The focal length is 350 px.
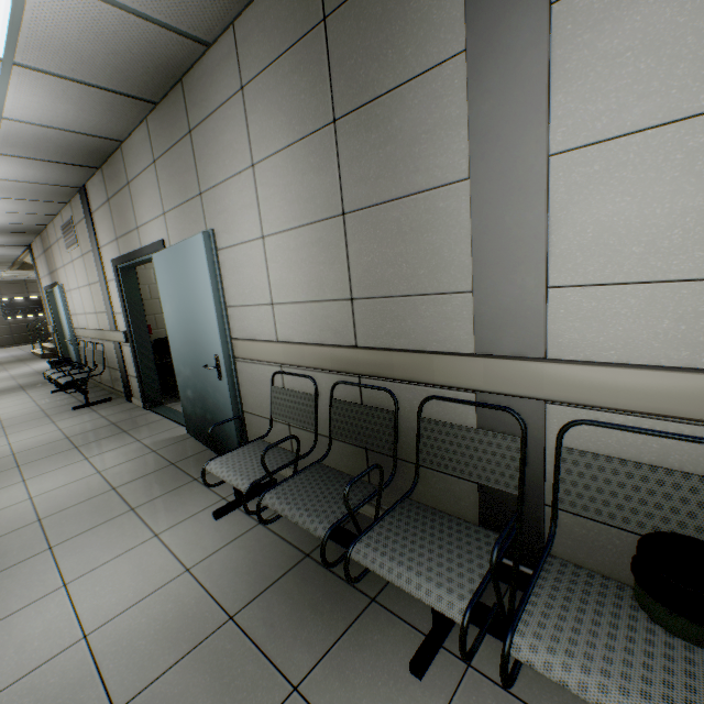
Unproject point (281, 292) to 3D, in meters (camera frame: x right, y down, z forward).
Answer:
(-0.52, -0.44, 2.57)

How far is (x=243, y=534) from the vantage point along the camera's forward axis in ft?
7.68

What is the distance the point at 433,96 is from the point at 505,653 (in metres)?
2.10

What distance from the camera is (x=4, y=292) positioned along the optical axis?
17.4m

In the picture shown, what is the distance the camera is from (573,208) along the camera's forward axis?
130 cm

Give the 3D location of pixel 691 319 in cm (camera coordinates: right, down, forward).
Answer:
(111, -11, 115)

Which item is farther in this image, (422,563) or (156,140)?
(156,140)

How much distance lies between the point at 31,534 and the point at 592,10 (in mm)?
4208

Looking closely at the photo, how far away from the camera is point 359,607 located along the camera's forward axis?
173cm

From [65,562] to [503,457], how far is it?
272 centimetres

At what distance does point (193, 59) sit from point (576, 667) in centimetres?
390

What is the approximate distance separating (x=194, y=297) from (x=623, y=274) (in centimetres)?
298

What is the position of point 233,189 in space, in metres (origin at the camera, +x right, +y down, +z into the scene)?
(-0.91, -1.24, 2.70)

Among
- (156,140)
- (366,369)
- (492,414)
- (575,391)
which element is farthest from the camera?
(156,140)

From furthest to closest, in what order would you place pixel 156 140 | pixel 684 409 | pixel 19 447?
pixel 19 447 > pixel 156 140 > pixel 684 409

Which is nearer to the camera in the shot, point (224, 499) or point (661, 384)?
point (661, 384)

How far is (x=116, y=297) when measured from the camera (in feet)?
17.1

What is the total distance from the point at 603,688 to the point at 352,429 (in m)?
1.48

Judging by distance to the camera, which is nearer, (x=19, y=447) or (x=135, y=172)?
(x=135, y=172)

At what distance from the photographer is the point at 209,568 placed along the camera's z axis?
2074 mm

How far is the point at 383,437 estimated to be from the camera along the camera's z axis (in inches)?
79.8

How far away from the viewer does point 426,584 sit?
4.22ft

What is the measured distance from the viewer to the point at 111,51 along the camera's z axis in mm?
2441
